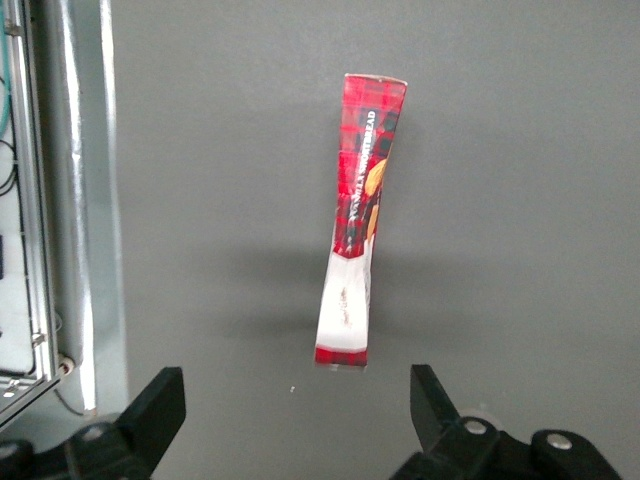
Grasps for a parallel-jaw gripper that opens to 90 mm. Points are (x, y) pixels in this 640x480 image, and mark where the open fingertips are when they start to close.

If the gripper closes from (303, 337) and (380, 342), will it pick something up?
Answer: No

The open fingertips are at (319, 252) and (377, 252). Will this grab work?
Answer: Yes

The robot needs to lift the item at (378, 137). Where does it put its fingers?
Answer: [[320, 225], [386, 232]]

